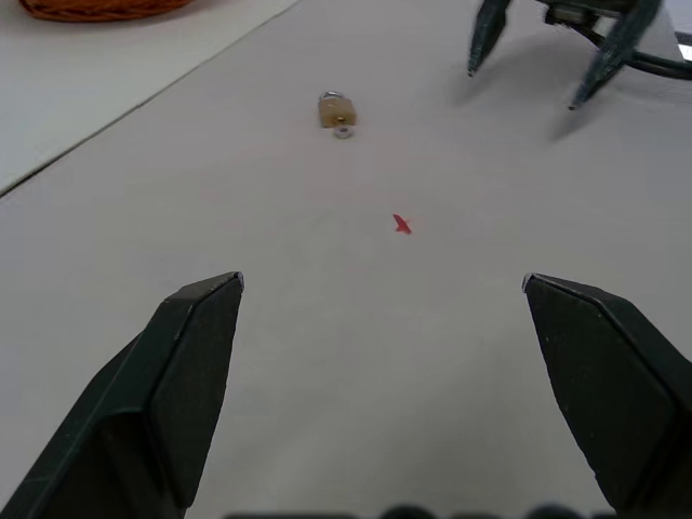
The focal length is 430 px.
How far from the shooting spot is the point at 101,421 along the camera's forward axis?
0.056 m

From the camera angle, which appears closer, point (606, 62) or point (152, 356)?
point (152, 356)

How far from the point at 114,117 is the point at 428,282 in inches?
10.47

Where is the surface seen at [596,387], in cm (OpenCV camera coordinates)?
(4.4, 2.2, 7.4)

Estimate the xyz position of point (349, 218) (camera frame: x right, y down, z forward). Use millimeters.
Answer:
(1, -22, 222)

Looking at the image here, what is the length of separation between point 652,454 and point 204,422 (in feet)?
0.231

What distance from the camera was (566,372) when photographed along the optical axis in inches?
3.33

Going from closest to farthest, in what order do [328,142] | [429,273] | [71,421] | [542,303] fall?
[71,421] → [542,303] → [429,273] → [328,142]

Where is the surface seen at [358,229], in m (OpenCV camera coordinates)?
(0.006, -0.016, 0.216)

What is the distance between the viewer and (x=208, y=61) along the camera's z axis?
371 millimetres

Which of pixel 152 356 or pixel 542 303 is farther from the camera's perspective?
pixel 542 303

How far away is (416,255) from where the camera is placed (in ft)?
0.662

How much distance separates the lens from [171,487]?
0.065m

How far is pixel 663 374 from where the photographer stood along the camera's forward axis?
61 millimetres

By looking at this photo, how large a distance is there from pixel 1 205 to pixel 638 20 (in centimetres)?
37.2

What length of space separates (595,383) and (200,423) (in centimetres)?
6.9

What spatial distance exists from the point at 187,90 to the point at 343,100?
0.430 ft

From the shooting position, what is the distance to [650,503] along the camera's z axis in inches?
2.50

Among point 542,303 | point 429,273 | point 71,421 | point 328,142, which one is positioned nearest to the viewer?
point 71,421

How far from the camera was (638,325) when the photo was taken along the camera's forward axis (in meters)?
0.069

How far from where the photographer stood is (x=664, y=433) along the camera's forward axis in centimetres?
5.9

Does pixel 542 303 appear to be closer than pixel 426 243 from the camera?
Yes
